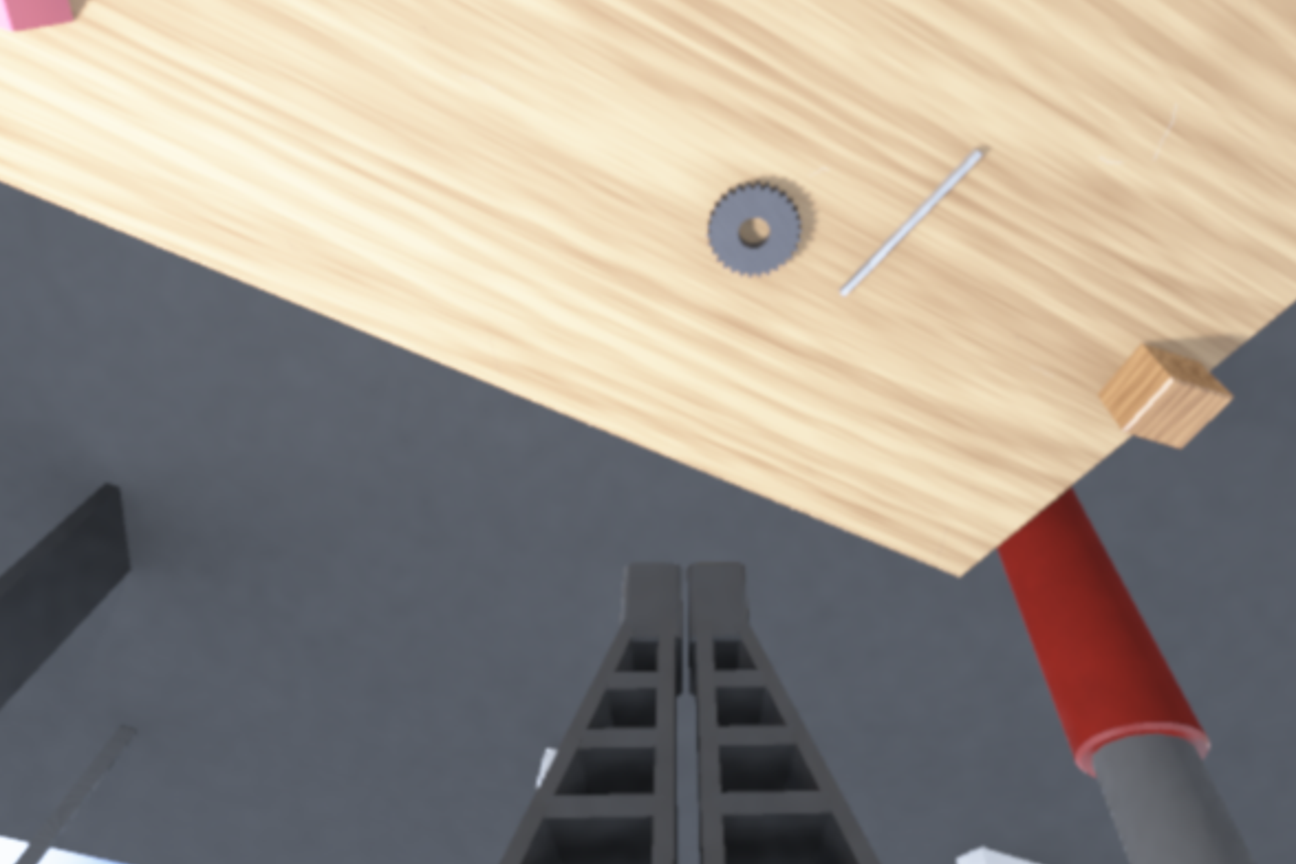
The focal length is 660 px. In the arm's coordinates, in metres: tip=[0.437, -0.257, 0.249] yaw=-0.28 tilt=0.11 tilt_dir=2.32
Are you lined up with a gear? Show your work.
Gear: pixel (754, 208)
Where the gripper would land: (727, 188)
Error right in the picture ≈ 0.011 m
Error up in the picture ≈ -0.005 m
Picture right, in the arm's axes = (cos(yaw), sin(yaw)) = (cos(-0.28), sin(-0.28)) = (0.961, -0.276)
Picture up, in the arm's axes = (-sin(yaw), cos(yaw)) = (0.276, 0.961)
Move = error right * picture right + error up * picture up = 0.011 * (0.961, -0.276) + (-0.005) * (0.276, 0.961) = (0.009, -0.008) m
Goal = tip + move = (0.437, -0.257) + (0.009, -0.008) = (0.446, -0.265) m
Distance to move = sqrt(0.009^2 + (-0.008)^2) = 0.012 m
Lined up (within 0.02 m)? 0.012 < 0.02, so yes
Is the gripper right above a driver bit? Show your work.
Driver bit: pixel (911, 221)
Where the gripper would land: (727, 188)
Error right in the picture ≈ 0.076 m
Error up in the picture ≈ -0.010 m
Picture right, in the arm's axes = (cos(yaw), sin(yaw)) = (cos(-0.28), sin(-0.28)) = (0.961, -0.276)
Picture up, in the arm's axes = (-sin(yaw), cos(yaw)) = (0.276, 0.961)
Move = error right * picture right + error up * picture up = 0.076 * (0.961, -0.276) + (-0.010) * (0.276, 0.961) = (0.070, -0.031) m
Goal = tip + move = (0.437, -0.257) + (0.070, -0.031) = (0.507, -0.288) m
Distance to move = sqrt(0.070^2 + (-0.031)^2) = 0.077 m
Lined up (within 0.02 m)? 0.077 >= 0.02, so no
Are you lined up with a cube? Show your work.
Cube: pixel (1162, 395)
Where the gripper would land: (727, 188)
Error right in the picture ≈ 0.191 m
Error up in the picture ≈ -0.073 m
Picture right, in the arm's axes = (cos(yaw), sin(yaw)) = (cos(-0.28), sin(-0.28)) = (0.961, -0.276)
Picture up, in the arm's axes = (-sin(yaw), cos(yaw)) = (0.276, 0.961)
Move = error right * picture right + error up * picture up = 0.191 * (0.961, -0.276) + (-0.073) * (0.276, 0.961) = (0.163, -0.123) m
Goal = tip + move = (0.437, -0.257) + (0.163, -0.123) = (0.600, -0.380) m
Distance to move = sqrt(0.163^2 + (-0.123)^2) = 0.204 m
Lined up (within 0.02 m)? 0.204 >= 0.02, so no
